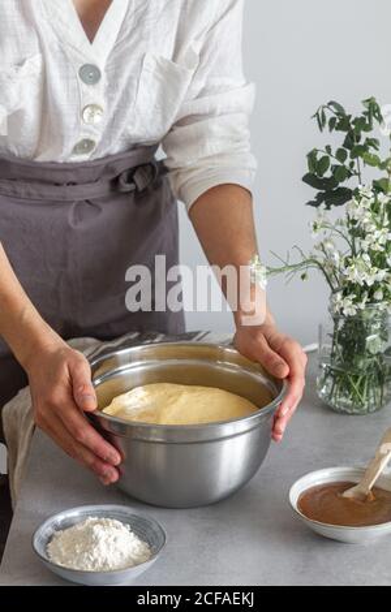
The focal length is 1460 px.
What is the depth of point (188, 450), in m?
1.510
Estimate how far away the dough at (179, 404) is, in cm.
160.5
